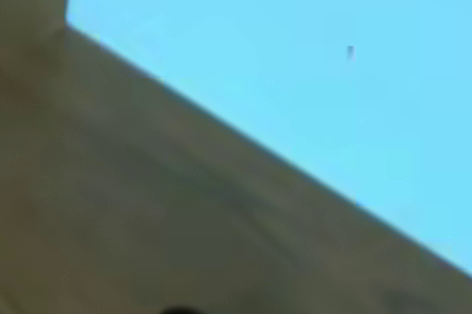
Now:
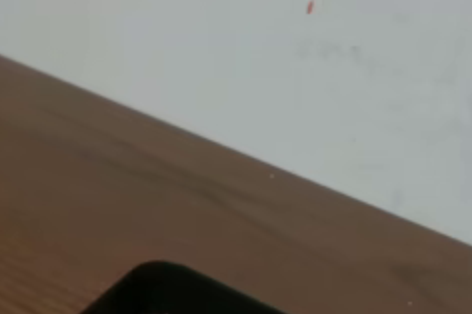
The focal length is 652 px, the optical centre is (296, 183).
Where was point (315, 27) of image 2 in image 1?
[354, 69]
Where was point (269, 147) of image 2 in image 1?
[303, 157]
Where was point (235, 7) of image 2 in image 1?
[286, 37]
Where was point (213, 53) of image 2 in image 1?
[262, 71]
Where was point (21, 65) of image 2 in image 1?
[96, 43]
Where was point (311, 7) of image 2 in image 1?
[353, 52]
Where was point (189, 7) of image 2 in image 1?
[245, 27]
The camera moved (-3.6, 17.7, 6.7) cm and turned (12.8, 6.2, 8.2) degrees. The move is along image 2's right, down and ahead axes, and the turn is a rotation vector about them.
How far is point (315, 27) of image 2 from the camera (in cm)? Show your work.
Match in image 1: (354, 69)
Lens distortion: small
Without the rotation = (354, 69) rotated by (-12.8, -6.2, -8.2) degrees = (277, 214)
Disparity in y = 214 − 27 = 187 px
Pixels from centre = 214 − 183 = 31 px
Depth = (focal length × move down − pixels from centre × move ahead) / disparity = (652 × 17.7 − 31 × 6.7) / 187 = (11540.4 − 207.7) / 187 = 11332.7 / 187 = 60.6 cm
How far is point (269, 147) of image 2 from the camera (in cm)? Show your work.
Match in image 1: (303, 157)
Lens distortion: small
Without the rotation = (303, 157) rotated by (-12.8, -6.2, -8.2) degrees = (238, 308)
Disparity in y = 308 − 147 = 161 px
Pixels from centre = 308 − 183 = 125 px
Depth = (focal length × move down − pixels from centre × move ahead) / disparity = (652 × 17.7 − 125 × 6.7) / 161 = (11540.4 − 837.5) / 161 = 10702.9 / 161 = 66.5 cm
